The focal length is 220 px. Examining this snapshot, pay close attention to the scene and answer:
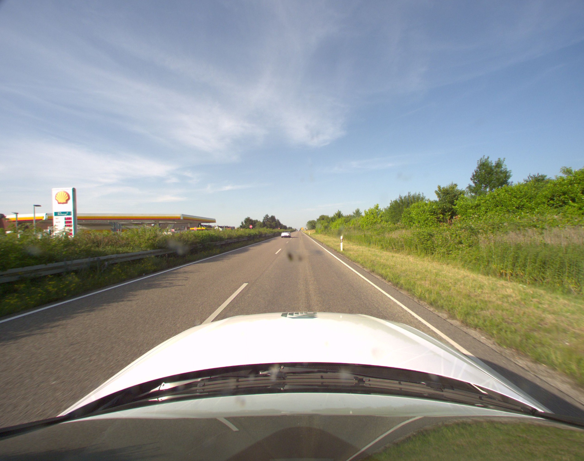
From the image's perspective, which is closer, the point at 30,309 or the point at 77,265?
the point at 30,309

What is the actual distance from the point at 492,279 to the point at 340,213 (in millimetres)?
52210

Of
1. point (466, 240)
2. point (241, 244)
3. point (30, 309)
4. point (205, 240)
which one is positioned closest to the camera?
point (30, 309)

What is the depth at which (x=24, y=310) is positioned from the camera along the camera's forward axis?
14.3 ft

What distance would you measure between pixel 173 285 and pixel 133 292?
0.95m

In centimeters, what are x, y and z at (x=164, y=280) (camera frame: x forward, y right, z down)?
(689, -416, 160)

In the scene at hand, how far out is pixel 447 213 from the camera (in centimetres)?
2714

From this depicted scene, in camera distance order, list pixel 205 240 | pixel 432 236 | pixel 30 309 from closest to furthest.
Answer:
pixel 30 309 → pixel 205 240 → pixel 432 236

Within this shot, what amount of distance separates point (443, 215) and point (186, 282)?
1199 inches

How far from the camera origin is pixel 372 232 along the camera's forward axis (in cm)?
2748

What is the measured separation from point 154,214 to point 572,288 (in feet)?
168

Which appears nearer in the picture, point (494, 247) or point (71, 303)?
point (71, 303)

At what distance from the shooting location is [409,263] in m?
9.90

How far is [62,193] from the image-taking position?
2278 centimetres

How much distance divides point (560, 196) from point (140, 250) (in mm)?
26036

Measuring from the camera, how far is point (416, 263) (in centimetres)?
958

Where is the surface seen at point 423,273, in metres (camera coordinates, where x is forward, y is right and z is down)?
(7.16, 4.17, 1.44)

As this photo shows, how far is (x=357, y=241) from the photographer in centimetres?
2615

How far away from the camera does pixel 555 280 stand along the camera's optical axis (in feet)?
21.3

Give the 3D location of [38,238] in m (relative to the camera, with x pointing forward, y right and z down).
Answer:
(6.14, -7.25, 0.26)

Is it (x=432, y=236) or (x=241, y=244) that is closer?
(x=432, y=236)

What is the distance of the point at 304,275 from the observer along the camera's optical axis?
7421mm

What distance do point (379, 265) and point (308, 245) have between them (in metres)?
13.7
